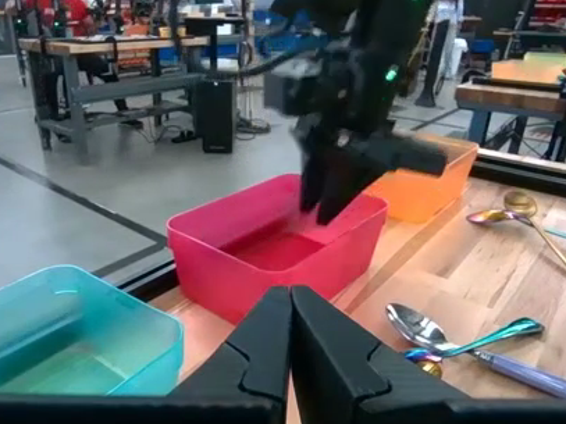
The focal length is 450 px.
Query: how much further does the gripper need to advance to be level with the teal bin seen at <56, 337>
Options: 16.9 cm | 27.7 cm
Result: 16.9 cm
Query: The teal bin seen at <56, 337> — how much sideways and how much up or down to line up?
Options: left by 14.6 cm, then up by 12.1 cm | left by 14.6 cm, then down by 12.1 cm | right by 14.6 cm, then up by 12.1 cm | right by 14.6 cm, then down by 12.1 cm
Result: left by 14.6 cm, then down by 12.1 cm
